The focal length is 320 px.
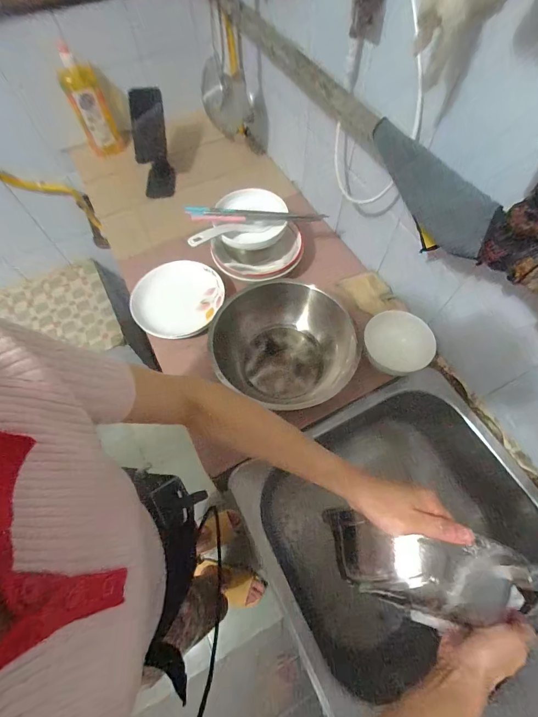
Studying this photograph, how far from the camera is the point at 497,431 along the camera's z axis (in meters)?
0.525

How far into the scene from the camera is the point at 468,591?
1.034ft

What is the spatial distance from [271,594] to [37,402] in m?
1.121

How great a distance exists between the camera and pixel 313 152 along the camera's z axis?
743 mm

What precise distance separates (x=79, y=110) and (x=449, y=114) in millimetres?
853

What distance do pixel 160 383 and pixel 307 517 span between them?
16.84 inches

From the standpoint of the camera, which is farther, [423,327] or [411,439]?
[411,439]

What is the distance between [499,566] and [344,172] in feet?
2.103

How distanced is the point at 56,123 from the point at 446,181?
891 mm

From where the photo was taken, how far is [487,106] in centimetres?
34.4

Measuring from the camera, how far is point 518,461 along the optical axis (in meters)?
0.507

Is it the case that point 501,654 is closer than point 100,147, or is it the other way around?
point 501,654

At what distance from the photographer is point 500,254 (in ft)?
1.032

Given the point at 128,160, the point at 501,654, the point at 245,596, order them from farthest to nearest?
the point at 245,596 → the point at 128,160 → the point at 501,654

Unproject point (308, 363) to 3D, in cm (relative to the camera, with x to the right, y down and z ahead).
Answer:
(7.0, 0.8, 57.2)

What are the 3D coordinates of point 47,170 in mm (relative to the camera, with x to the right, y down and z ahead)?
(-582, -494, 848)

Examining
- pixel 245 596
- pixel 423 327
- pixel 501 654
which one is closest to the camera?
pixel 501 654

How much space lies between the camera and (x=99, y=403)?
0.259 metres

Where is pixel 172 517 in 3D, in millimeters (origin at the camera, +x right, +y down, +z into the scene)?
(-130, 215, 437)

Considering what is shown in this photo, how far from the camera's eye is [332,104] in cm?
45.4

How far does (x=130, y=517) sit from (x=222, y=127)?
0.997 meters

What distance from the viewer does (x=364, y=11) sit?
40.6cm

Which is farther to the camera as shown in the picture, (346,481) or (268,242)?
(268,242)
